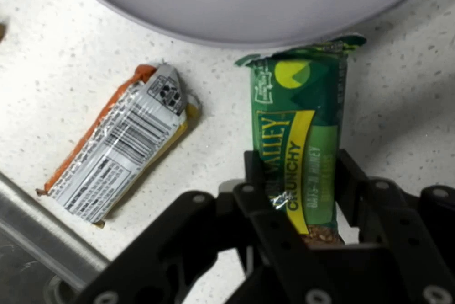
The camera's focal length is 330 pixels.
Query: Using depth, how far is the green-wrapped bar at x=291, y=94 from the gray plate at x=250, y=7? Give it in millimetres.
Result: 64
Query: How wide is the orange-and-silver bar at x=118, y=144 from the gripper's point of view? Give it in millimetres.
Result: 39
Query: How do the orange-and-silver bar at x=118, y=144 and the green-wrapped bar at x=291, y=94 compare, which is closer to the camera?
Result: green-wrapped bar
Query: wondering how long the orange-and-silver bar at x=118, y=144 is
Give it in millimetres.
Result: 107
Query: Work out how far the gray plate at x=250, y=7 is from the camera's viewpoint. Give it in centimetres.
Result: 18
